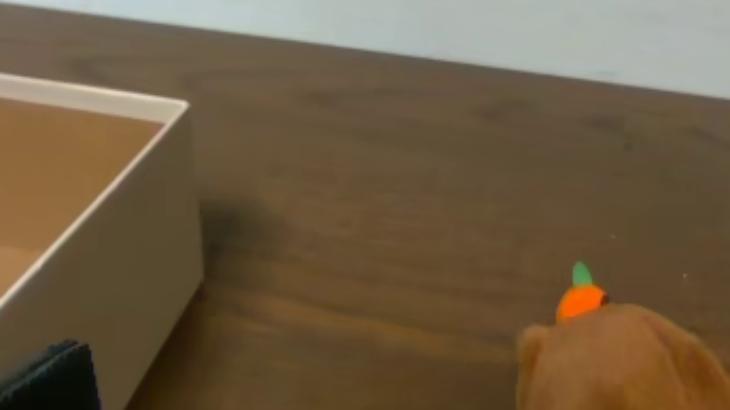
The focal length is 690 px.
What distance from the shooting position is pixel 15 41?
1.906ft

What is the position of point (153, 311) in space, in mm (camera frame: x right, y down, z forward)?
(-87, 43, 297)

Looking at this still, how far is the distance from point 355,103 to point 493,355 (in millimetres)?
255

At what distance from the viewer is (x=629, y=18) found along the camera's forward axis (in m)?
0.543

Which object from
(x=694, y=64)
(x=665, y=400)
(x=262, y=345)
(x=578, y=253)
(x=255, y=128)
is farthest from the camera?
(x=694, y=64)

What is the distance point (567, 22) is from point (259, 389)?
40.2cm

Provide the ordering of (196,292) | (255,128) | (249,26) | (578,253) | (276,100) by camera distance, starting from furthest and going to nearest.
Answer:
(249,26) → (276,100) → (255,128) → (578,253) → (196,292)

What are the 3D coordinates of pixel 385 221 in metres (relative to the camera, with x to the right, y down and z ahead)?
(0.013, 0.009, 0.405)

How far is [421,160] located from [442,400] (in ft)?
0.638

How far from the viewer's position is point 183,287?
12.82 inches

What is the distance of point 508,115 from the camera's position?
0.519m

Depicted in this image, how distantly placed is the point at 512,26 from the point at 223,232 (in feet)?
1.037

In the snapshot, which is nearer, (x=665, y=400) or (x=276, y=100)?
(x=665, y=400)

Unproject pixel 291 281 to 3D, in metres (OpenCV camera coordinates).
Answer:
(-0.037, 0.039, 0.362)

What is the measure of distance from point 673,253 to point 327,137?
23.7 centimetres

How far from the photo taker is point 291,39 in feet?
2.018

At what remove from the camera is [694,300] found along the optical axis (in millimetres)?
361

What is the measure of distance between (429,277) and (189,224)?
127 millimetres

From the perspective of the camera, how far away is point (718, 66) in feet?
1.808

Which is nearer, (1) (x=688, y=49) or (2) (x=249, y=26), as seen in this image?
(1) (x=688, y=49)

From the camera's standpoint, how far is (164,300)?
0.305m

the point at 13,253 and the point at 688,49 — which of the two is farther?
the point at 688,49

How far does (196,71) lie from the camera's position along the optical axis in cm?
55.1
